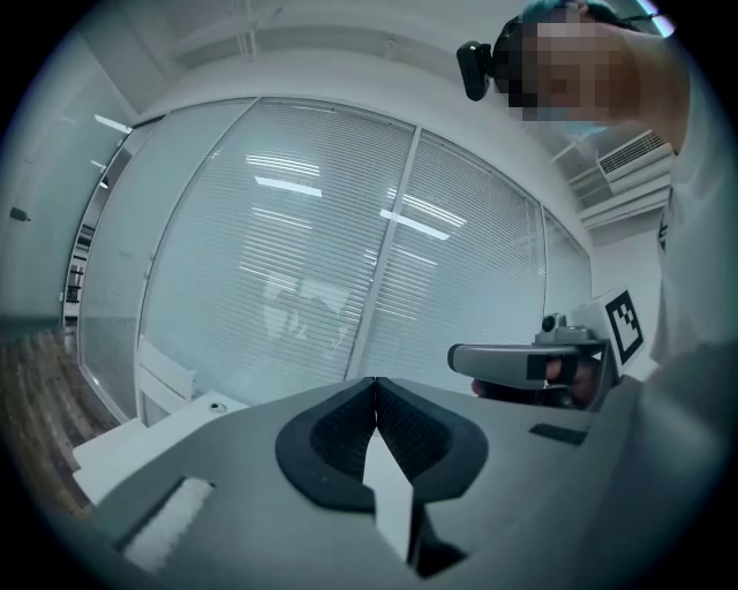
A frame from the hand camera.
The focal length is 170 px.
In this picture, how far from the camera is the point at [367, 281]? Roughly 68 cm from the viewpoint.
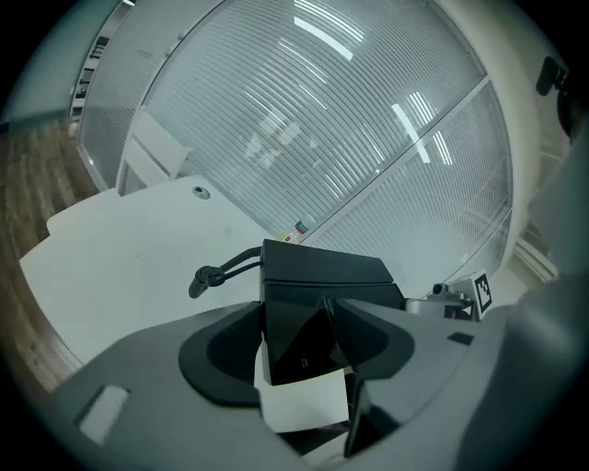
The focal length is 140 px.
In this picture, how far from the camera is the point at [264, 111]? Roughly 39 cm from the viewpoint.
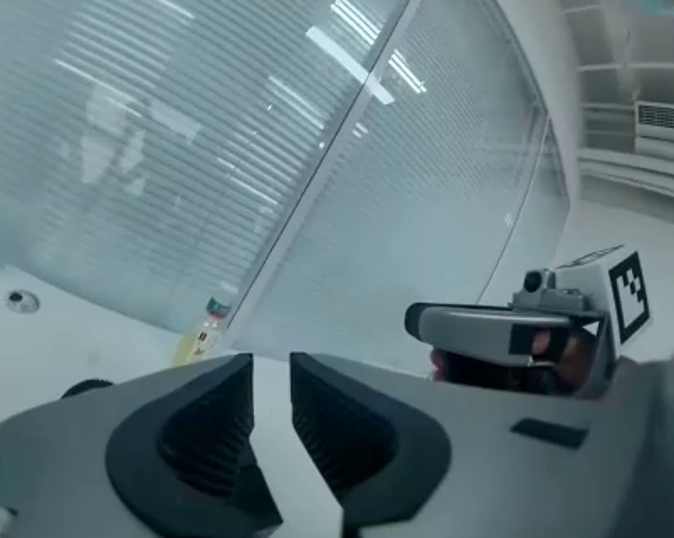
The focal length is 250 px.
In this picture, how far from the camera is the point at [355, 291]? Roughly 78 cm from the viewpoint.
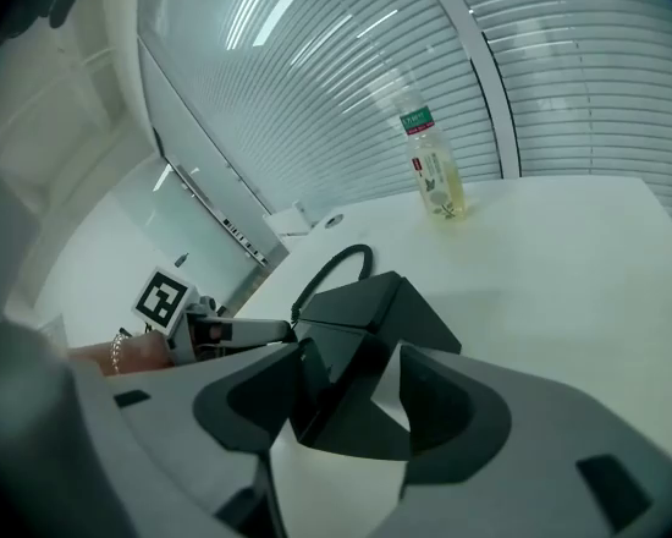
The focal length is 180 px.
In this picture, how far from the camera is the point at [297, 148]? Roughly 54 cm from the viewpoint.
